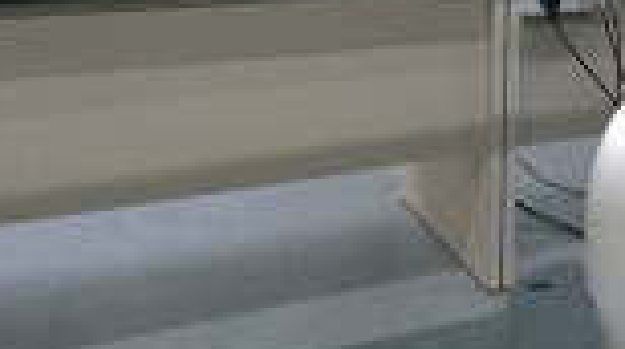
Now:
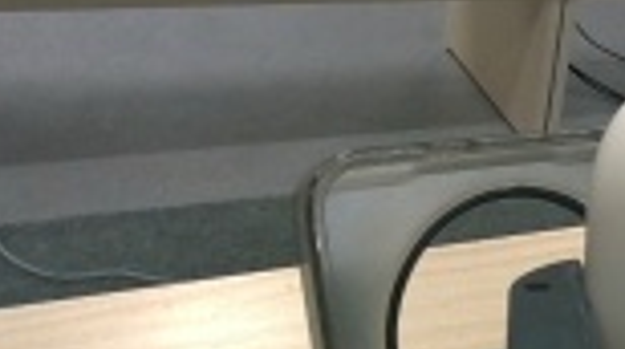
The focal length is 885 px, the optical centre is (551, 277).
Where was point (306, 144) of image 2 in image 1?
[274, 311]
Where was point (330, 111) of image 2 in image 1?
[295, 276]
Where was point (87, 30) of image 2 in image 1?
[55, 223]
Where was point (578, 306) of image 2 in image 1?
on the gripper
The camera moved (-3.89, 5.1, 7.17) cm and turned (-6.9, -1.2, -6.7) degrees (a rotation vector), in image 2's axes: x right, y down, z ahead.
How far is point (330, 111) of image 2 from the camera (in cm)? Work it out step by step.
In image 1: (295, 276)
Lens distortion: small
With the camera's turn undone = (295, 276) rotated by (6.9, 1.2, 6.7) degrees = (321, 140)
Disparity in y = 140 - 111 = 29 px
Pixels from centre = 140 - 277 = -137 px
Depth = (focal length * move down - pixels from centre * move ahead) / disparity = (885 * 5.1 - (-137) * 7.17) / 29 = (4513.5 - (-982.29)) / 29 = 5495.79 / 29 = 189.5 cm
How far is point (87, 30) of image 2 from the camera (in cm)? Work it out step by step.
In image 1: (55, 223)
Lens distortion: small
With the camera's turn undone = (55, 223) rotated by (6.9, 1.2, 6.7) degrees = (86, 59)
Disparity in y = 59 - 30 = 29 px
Pixels from centre = 59 - 277 = -218 px
Depth = (focal length * move down - pixels from centre * move ahead) / disparity = (885 * 5.1 - (-218) * 7.17) / 29 = (4513.5 - (-1563.06)) / 29 = 6076.56 / 29 = 209.5 cm
